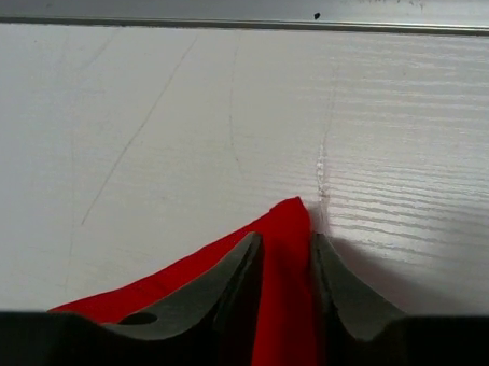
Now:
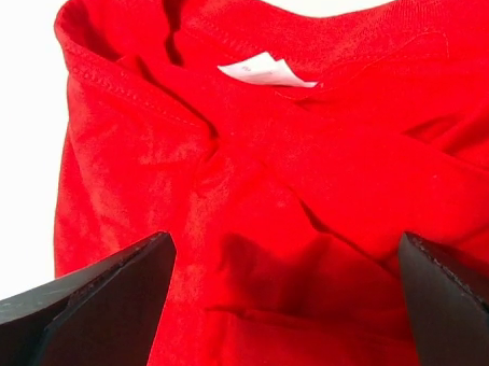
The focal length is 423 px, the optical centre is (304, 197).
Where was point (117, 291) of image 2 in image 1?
on the gripper
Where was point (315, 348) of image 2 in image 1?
out of view
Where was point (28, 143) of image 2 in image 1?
out of view
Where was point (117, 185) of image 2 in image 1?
out of view
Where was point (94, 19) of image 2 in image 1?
out of view
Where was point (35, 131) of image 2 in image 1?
out of view
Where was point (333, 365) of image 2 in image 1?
out of view
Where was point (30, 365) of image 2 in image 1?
on the gripper
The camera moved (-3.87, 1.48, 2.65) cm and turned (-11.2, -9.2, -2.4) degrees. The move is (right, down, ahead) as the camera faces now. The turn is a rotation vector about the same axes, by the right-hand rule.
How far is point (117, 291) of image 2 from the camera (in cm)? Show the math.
In image 1: it moves with the camera, so can't triangulate
Depth by eye ≈ 10.5 cm
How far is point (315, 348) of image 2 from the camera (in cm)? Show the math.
In image 1: out of view, so can't triangulate
Depth by eye ≈ 15.1 cm
